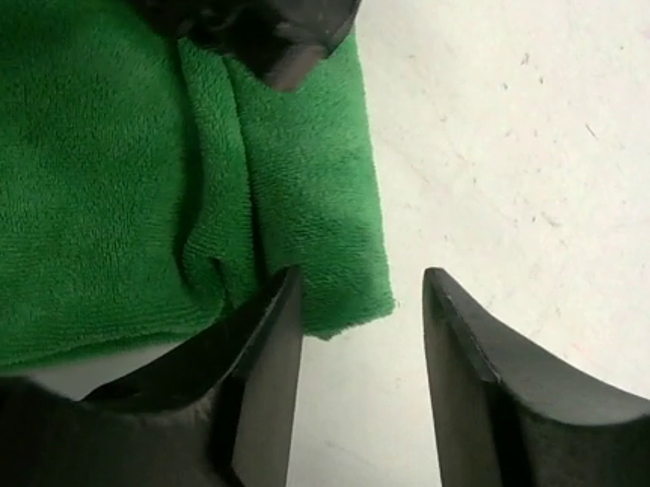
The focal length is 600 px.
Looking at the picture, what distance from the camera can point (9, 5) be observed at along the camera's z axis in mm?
151

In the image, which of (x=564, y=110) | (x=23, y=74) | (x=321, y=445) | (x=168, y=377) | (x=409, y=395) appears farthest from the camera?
(x=564, y=110)

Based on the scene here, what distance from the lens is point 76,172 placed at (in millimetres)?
163

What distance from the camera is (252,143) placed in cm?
16.8

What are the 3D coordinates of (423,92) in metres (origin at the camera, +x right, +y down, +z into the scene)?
(0.040, -0.062, 0.239)

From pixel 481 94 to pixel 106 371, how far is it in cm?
18.6

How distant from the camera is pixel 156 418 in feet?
0.173

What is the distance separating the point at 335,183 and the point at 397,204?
0.072 m

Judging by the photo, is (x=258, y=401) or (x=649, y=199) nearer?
(x=258, y=401)

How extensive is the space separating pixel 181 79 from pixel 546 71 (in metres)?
0.190

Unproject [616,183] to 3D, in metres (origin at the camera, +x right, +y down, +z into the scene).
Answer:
(0.164, -0.034, 0.321)

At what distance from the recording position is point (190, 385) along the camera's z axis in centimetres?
7.9

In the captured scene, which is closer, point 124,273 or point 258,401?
point 258,401

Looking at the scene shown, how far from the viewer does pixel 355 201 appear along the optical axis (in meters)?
0.172

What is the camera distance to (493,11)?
257 millimetres

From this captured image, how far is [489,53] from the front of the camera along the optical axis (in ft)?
0.845

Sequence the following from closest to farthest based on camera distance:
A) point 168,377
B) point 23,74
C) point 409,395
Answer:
point 168,377 < point 23,74 < point 409,395

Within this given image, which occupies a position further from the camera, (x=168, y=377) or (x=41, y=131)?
(x=41, y=131)

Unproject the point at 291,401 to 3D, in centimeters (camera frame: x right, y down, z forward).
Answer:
(-0.7, 3.3, 12.8)

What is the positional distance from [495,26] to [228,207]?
162 mm

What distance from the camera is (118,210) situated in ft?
0.550

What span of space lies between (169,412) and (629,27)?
0.347 metres
